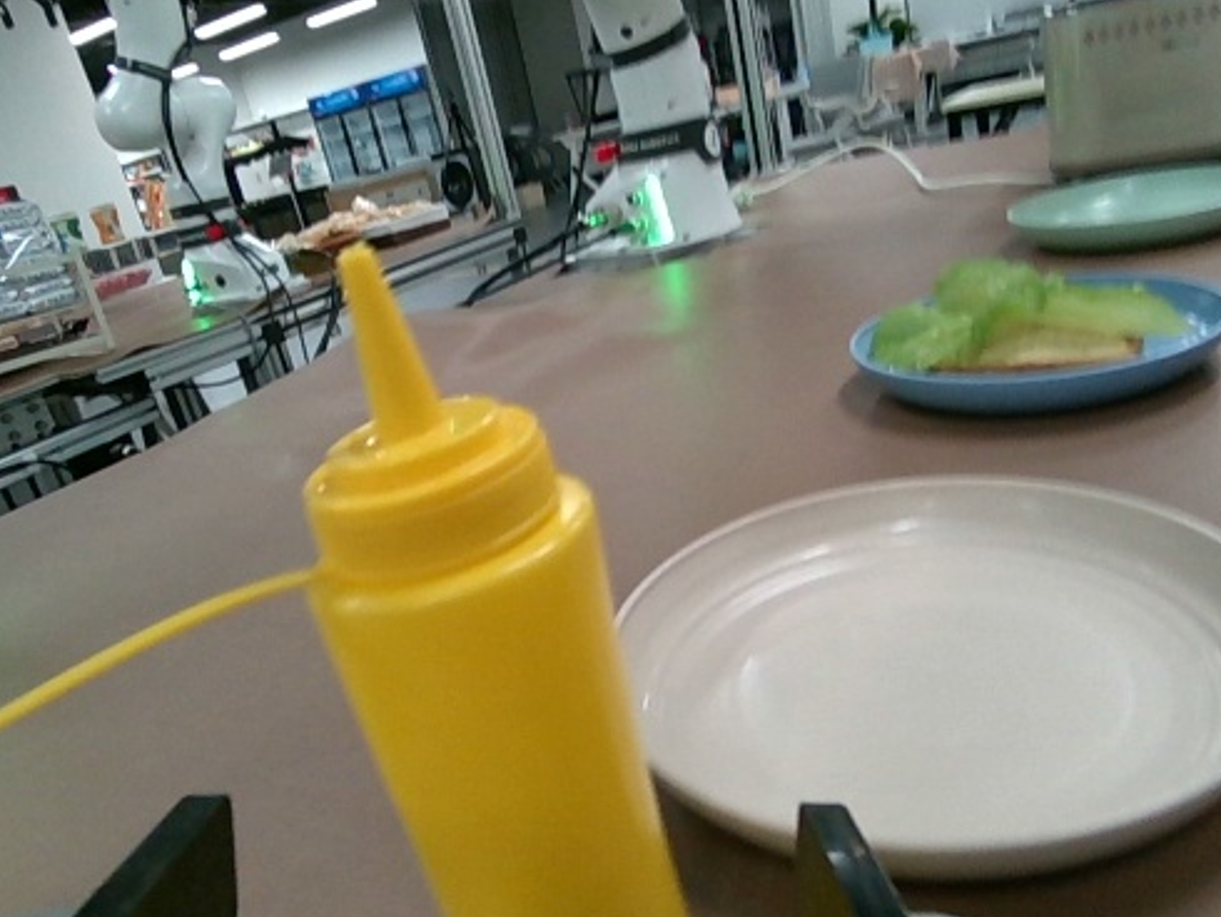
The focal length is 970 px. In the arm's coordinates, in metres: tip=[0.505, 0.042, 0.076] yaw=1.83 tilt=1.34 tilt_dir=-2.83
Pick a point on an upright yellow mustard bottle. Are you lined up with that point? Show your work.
Upright yellow mustard bottle: pixel (494, 733)
Going straight down, the gripper lands at: (523, 823)
Gap right in the image ≈ 0.004 m
Gap up in the image ≈ -0.019 m, ignoring height (the point only appears above the landing spot because of the viewpoint)
Image right, in the arm's axes = (cos(yaw), sin(yaw)) = (cos(1.83), sin(1.83)) = (-0.256, 0.967)
Image up, in the arm's axes = (-sin(yaw), cos(yaw)) = (-0.967, -0.256)
Move = gap right * image right + gap up * image up = 0.004 * (-0.256, 0.967) + (-0.019) * (-0.967, -0.256) = (0.017, 0.009) m
New position = tip + move = (0.505, 0.042) + (0.017, 0.009) = (0.522, 0.051) m
Length of the move = sqrt(0.017^2 + 0.009^2) = 0.019 m
Lined up (within 0.02 m)? 0.019 < 0.02, so yes
